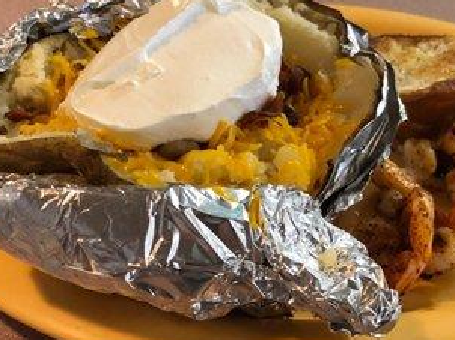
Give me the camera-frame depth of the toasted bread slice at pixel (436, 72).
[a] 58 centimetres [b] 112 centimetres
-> [a]
